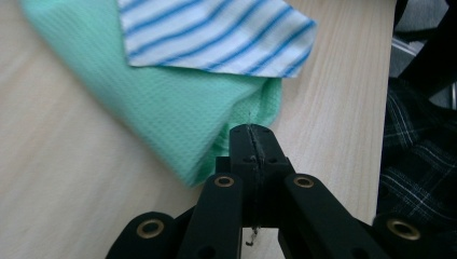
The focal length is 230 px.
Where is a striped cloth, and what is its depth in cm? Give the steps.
Pixel: (216, 32)
Edges: (124, 38), (314, 38)
Size in the image = 314 − 124 = 190 px
True size ≈ 12.5 cm
Depth = focal length × true size / size in the image = 230 × 12.5 / 190 = 15.1 cm
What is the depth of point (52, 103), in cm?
12.9
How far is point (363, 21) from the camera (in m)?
0.200
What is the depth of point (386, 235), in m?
0.053
